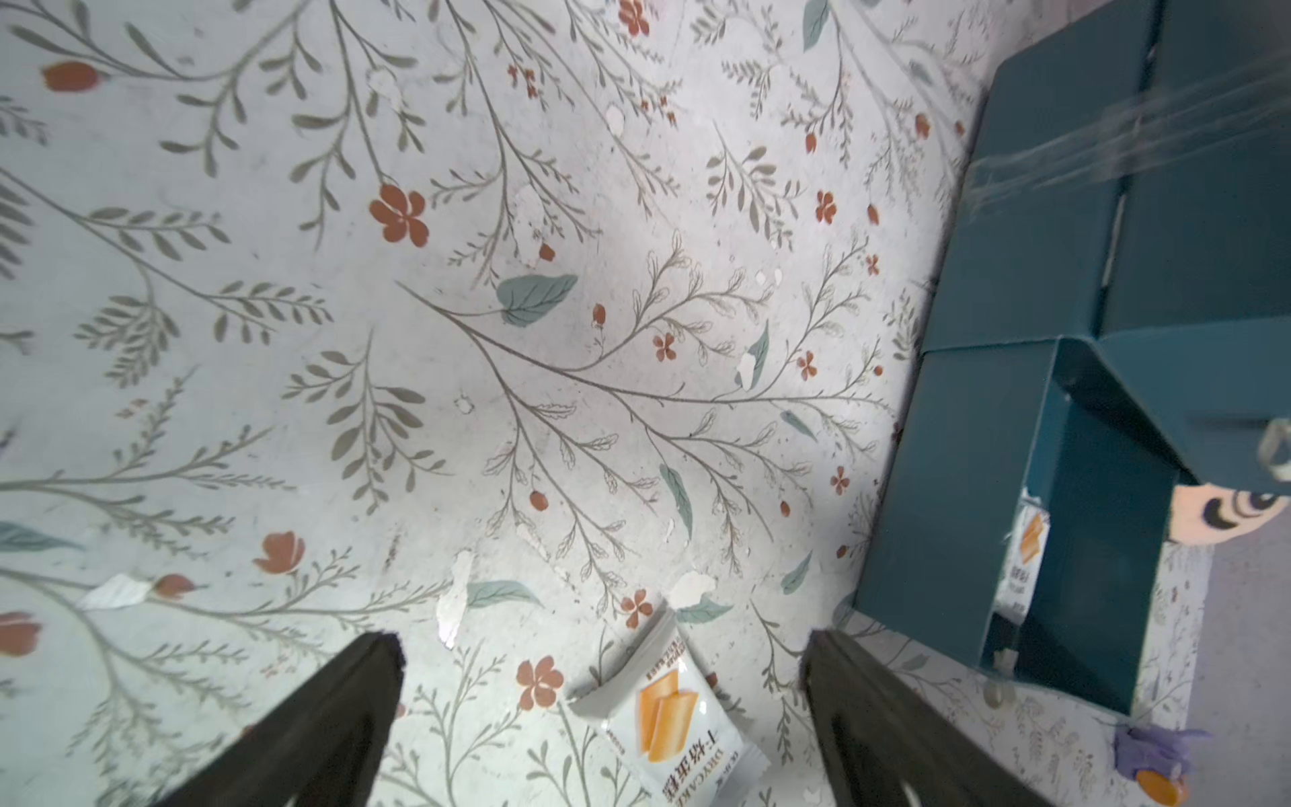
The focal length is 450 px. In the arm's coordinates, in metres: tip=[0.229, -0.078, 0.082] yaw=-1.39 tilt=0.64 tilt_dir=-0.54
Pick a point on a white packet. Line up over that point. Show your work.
White packet: pixel (656, 713)
Where the gripper would land: (521, 549)
Gap right in the picture ≈ 0.048 m
Gap up in the picture ≈ -0.062 m
Picture right, in the arm's axes = (cos(yaw), sin(yaw)) = (cos(-1.39), sin(-1.39)) = (0.180, -0.984)
Picture up, in the arm's axes = (-sin(yaw), cos(yaw)) = (0.984, 0.180)
Move = gap right × picture right + gap up × picture up = 0.048 × (0.180, -0.984) + (-0.062) × (0.984, 0.180) = (-0.052, -0.058) m
New position = tip + move = (0.229, -0.078) + (-0.052, -0.058) = (0.177, -0.136) m
Length of the move = √((-0.052)² + (-0.058)²) = 0.078 m
Lined up already (within 0.02 m)? 0.078 ≥ 0.02, so no
